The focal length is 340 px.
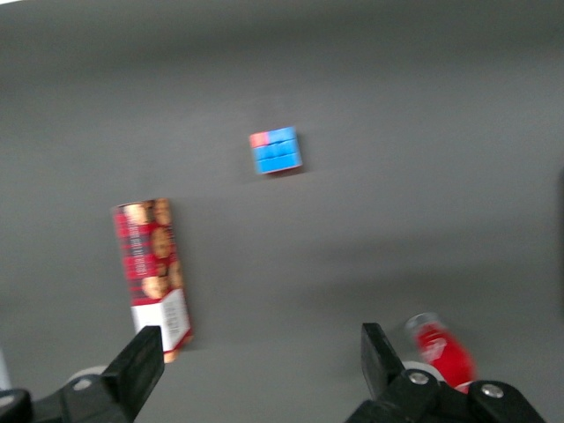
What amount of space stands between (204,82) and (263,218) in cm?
22.9

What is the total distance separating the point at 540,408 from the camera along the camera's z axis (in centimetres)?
53.9

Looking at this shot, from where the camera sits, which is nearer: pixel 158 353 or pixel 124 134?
pixel 158 353

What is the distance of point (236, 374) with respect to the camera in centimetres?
57.3

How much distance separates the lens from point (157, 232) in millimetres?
504

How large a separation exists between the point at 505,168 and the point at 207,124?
45.4 cm

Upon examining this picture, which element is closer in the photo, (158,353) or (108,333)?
(158,353)

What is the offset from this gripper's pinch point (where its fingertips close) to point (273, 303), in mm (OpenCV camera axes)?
(-5, 89, 391)

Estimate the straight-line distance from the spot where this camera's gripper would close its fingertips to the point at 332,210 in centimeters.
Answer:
38.2

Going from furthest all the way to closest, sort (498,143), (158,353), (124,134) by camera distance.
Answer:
(124,134) > (498,143) > (158,353)

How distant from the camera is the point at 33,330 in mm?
592

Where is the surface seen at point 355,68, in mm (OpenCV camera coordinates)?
(105, -219, 504)

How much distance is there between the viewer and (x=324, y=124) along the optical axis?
20.34 inches

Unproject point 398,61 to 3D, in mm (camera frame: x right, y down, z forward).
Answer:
(168, -227, 499)

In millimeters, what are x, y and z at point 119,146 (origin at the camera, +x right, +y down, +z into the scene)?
(-264, -111, 544)

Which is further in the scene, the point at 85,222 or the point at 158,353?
the point at 85,222

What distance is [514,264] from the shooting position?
0.519 m

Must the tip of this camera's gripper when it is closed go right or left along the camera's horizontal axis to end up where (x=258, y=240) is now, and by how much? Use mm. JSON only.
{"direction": "left", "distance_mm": 29}

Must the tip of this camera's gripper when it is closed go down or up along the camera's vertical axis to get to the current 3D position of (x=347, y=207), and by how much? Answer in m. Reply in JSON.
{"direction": "up", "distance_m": 0.066}

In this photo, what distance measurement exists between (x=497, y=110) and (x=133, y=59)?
55.3cm

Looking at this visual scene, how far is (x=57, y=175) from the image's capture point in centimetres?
55.7

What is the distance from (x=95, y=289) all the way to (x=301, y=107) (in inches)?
17.90

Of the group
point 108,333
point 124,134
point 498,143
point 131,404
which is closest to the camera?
point 131,404

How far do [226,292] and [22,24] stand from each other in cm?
52.6

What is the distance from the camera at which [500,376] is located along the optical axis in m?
0.538

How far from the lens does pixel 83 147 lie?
548 millimetres

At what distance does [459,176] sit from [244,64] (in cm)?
36.5
